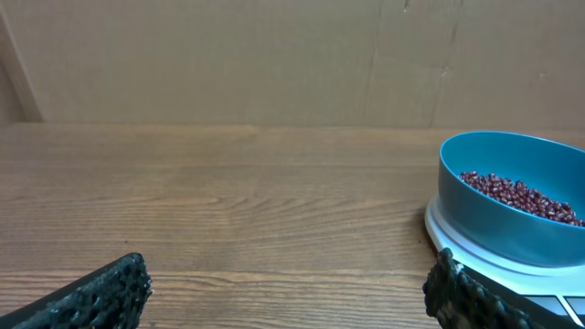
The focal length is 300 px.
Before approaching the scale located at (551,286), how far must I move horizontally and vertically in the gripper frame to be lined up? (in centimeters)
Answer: 22.6 to the right, then 13.6 down
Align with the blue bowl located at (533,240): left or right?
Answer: right
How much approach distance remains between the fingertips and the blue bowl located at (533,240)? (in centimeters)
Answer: 11.3
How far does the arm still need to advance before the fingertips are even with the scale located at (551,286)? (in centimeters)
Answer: 11.4
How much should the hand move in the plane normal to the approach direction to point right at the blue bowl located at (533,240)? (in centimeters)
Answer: 19.1 to the right, then 8.4 down
